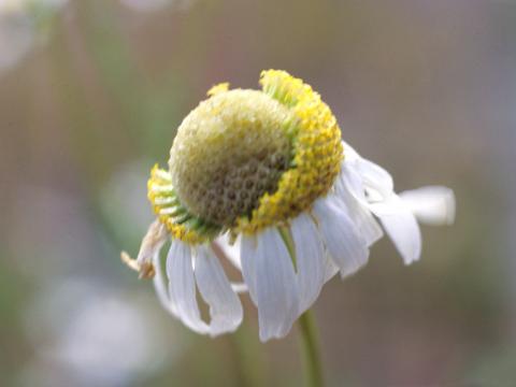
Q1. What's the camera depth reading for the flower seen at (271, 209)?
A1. About 4.6 cm.

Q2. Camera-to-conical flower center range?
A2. I'd say 4.7 cm.

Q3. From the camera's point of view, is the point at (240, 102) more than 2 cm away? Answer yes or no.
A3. yes

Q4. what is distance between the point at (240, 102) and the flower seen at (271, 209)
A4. About 0.6 cm apart.

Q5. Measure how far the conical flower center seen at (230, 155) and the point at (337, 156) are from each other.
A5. Close to 0.6 cm.

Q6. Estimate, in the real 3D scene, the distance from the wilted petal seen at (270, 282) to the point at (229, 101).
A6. I'd say 1.0 cm.

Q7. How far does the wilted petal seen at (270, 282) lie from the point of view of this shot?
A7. Somewhere near 4.6 cm.

